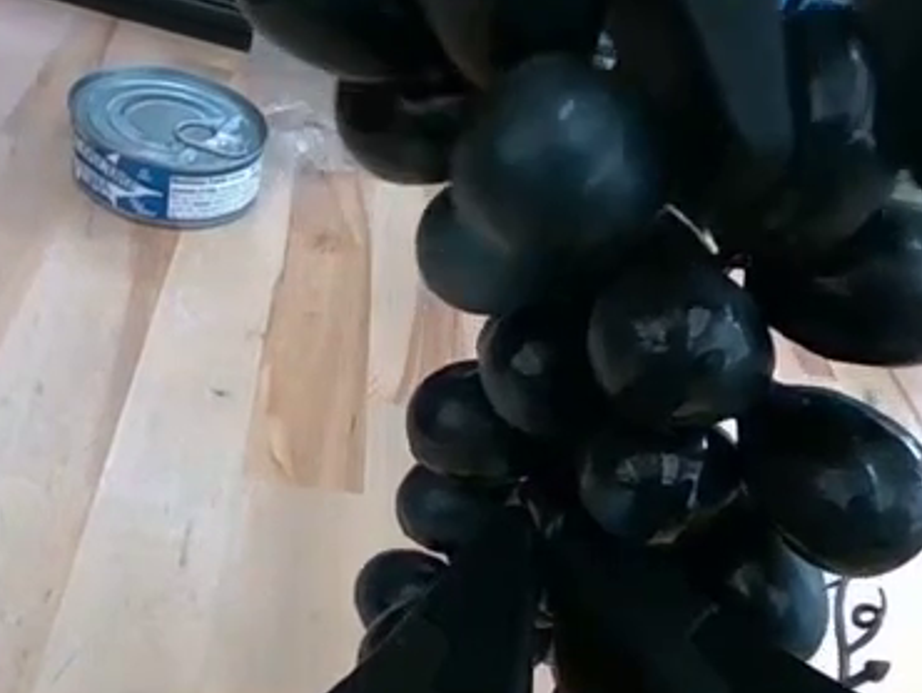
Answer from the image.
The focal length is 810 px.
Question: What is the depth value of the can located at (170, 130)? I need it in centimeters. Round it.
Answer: 36

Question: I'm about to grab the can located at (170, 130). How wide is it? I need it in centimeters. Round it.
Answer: 8

